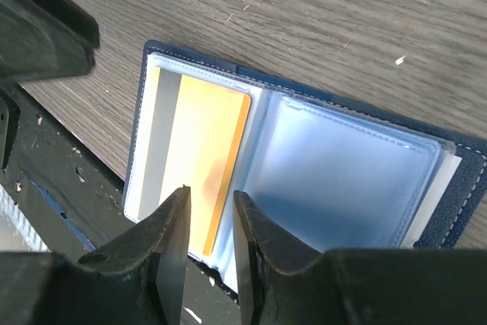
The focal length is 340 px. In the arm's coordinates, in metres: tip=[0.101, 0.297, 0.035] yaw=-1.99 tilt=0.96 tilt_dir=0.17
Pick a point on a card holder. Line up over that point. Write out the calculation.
Card holder: pixel (362, 177)
Where the gripper would land: (220, 194)
Error right in the image ≈ 0.061 m
Error up in the image ≈ 0.015 m
Image right, in the arm's axes = (cos(yaw), sin(yaw)) = (cos(-1.99), sin(-1.99)) = (-0.407, -0.913)
Image up, in the arm's axes = (-sin(yaw), cos(yaw)) = (0.913, -0.407)
Move = error right × image right + error up × image up = 0.061 × (-0.407, -0.913) + 0.015 × (0.913, -0.407) = (-0.011, -0.062) m
Goal = tip + move = (0.101, 0.297) + (-0.011, -0.062) = (0.090, 0.235) m
Distance to move = √((-0.011)² + (-0.062)²) = 0.063 m
Already lined up (within 0.02 m)? 0.063 ≥ 0.02, so no
